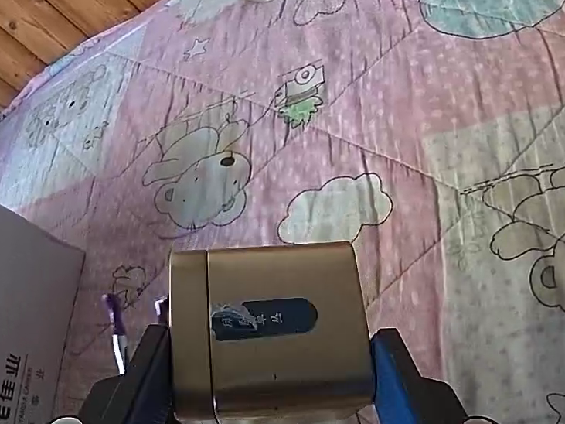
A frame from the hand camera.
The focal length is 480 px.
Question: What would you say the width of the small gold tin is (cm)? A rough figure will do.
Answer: 5 centimeters

